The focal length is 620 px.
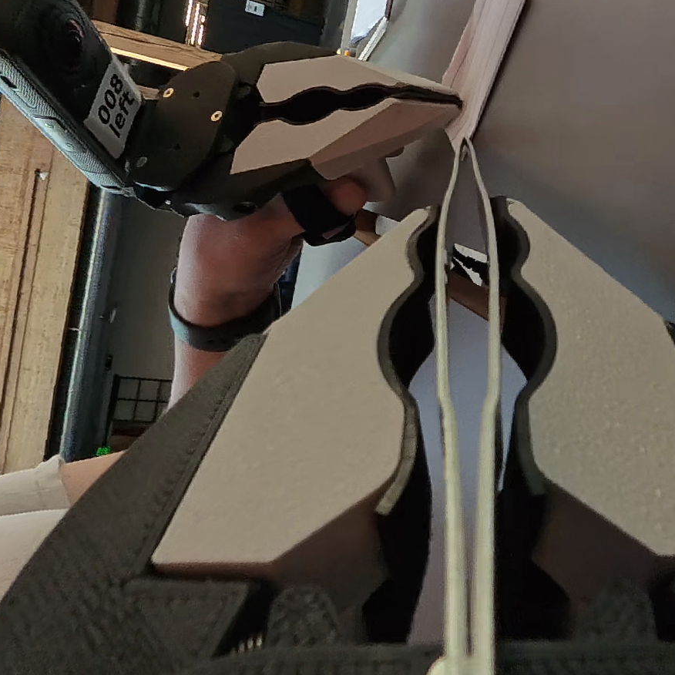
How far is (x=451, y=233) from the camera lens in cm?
23.6

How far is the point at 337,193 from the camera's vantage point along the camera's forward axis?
0.941ft

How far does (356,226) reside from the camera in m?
0.370

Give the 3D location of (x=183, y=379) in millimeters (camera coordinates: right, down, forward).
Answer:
(-91, 22, 441)

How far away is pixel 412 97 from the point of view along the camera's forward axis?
0.245 m

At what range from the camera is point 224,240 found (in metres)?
0.336

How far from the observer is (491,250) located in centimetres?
11.9

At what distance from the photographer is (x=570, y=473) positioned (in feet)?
0.232

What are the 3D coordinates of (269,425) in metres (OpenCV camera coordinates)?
(-0.007, 0.010, 0.085)

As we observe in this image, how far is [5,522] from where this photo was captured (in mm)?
429

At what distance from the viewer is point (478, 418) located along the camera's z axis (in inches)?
7.64
